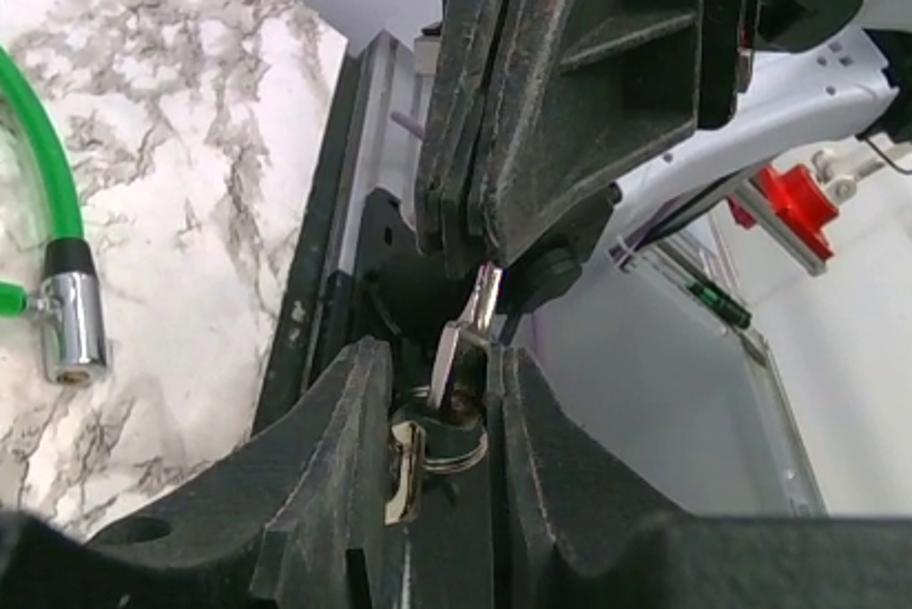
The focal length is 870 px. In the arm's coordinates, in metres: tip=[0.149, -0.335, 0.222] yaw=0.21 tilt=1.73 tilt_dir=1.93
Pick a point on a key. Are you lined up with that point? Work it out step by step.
Key: pixel (461, 348)
Where the gripper would land if lowered vertically: (439, 368)
Gap right in the image ≈ -0.005 m, ignoring height (the point only appears right of the landing spot because of the viewpoint)
Gap up in the image ≈ -0.008 m, ignoring height (the point only appears above the landing spot because of the viewpoint)
Image right, in the arm's axes = (cos(yaw), sin(yaw)) = (cos(0.21), sin(0.21)) = (0.978, 0.208)
Image up, in the arm's axes = (-sin(yaw), cos(yaw)) = (-0.208, 0.978)
Move = gap right × image right + gap up × image up = -0.005 × (0.978, 0.208) + (-0.008) × (-0.208, 0.978) = (-0.003, -0.009) m
Goal = tip + move = (0.149, -0.335) + (-0.003, -0.009) = (0.146, -0.344) m
Length of the move = √((-0.003)² + (-0.009)²) = 0.009 m
Lined up (within 0.02 m)? 0.009 < 0.02, so yes
